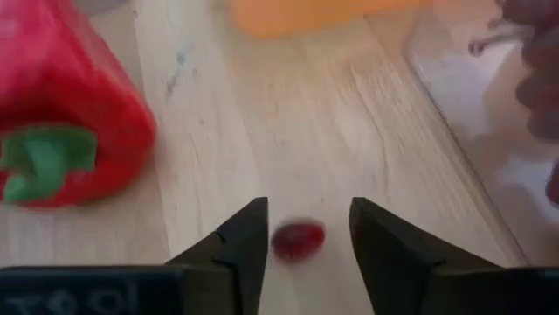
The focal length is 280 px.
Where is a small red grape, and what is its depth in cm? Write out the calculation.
Pixel: (298, 239)
Edges: (273, 248), (325, 233)
Size in the image = sqrt((325 - 273)**2 + (248 - 233)**2) = 54 px
Actual size ~ 2.3 cm
Depth = focal length * actual size / size in the image = 280 * 2.3 / 54 = 11.9 cm
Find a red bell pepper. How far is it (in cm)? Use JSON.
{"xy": [60, 105], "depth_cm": 8.6}
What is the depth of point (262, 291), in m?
0.11
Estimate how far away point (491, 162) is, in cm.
13.6
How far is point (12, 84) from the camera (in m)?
0.07
